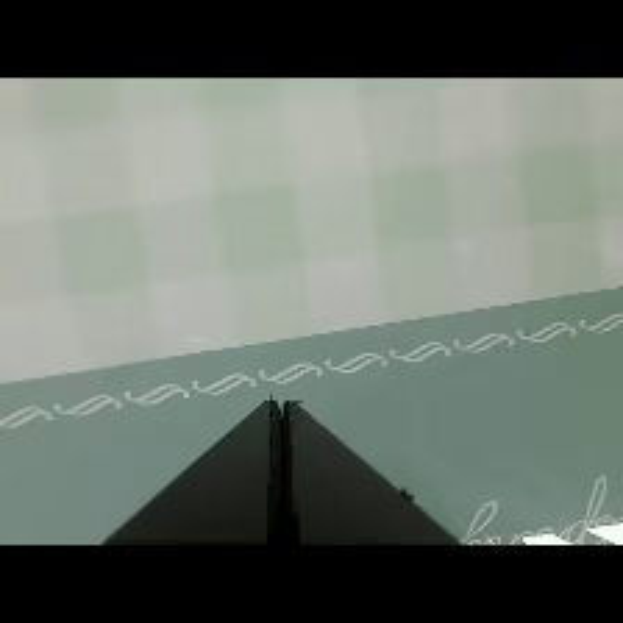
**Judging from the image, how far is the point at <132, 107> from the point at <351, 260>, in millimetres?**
130 mm

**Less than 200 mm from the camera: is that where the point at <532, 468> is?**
nope

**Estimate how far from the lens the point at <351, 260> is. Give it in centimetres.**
34.1 cm

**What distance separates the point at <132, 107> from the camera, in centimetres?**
31.9 cm

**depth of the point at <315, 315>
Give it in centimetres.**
34.4 cm

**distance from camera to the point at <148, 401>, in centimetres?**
34.1 cm

